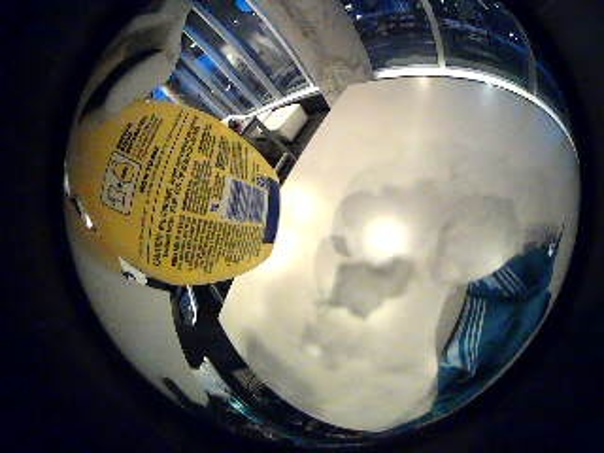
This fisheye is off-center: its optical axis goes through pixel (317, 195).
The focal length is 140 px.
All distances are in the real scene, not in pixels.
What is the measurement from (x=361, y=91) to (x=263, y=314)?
691mm

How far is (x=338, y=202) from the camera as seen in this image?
0.268 m

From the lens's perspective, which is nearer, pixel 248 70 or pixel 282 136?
pixel 282 136

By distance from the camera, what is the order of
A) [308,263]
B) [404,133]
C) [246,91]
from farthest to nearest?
[246,91], [404,133], [308,263]

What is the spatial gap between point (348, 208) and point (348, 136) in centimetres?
19.4

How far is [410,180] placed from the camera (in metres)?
0.219

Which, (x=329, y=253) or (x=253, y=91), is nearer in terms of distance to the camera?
(x=329, y=253)

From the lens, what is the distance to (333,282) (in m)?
0.198

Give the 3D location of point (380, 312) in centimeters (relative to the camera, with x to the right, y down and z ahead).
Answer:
(8.0, 16.8, 14.5)

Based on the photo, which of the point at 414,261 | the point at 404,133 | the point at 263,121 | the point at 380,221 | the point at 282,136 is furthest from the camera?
the point at 263,121

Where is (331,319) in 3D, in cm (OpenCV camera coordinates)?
(1.4, 19.8, 16.6)

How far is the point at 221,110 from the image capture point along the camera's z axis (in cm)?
364.7

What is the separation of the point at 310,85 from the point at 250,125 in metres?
1.444

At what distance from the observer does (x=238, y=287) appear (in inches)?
10.71

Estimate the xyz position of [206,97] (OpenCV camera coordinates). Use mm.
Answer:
(-3620, -2912, 3105)

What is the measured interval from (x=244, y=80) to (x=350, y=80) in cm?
284.5

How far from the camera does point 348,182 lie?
28.0cm

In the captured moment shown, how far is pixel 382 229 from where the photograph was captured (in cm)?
20.6

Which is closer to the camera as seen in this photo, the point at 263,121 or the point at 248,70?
the point at 263,121

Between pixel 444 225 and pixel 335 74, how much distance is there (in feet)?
4.350

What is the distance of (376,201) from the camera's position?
0.233 m

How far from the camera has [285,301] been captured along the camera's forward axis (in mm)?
212

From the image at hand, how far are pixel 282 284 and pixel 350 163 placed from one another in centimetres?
28.2
